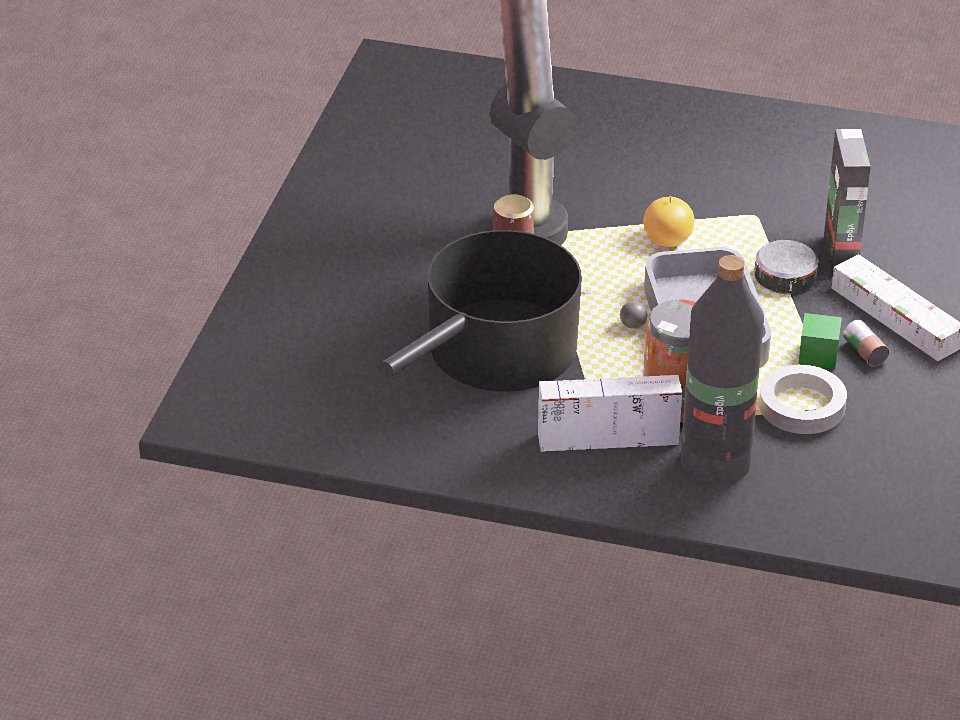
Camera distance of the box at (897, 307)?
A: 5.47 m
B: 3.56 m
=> B
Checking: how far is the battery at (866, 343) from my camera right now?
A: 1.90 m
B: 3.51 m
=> B
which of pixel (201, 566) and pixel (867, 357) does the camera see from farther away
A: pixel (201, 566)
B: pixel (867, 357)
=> A
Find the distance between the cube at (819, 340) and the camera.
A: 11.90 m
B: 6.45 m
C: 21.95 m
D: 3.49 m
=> D
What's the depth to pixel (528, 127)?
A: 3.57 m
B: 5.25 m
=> A
